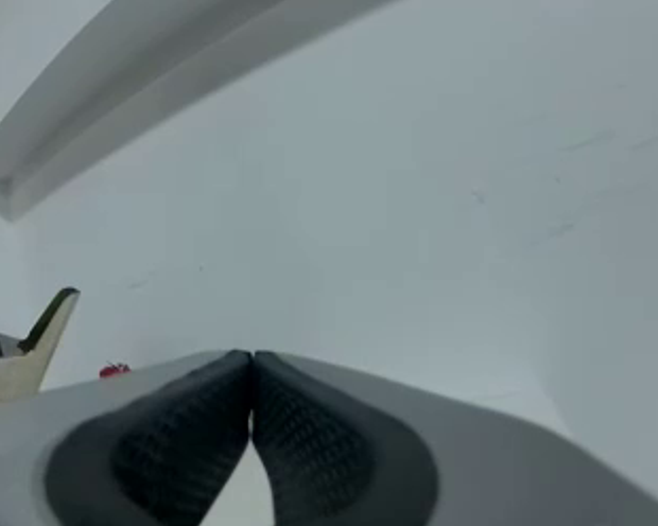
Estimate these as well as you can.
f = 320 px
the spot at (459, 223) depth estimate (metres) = 0.414
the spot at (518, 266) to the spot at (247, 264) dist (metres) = 0.383
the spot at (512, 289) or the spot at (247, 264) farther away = spot at (247, 264)
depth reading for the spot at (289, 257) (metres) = 0.479
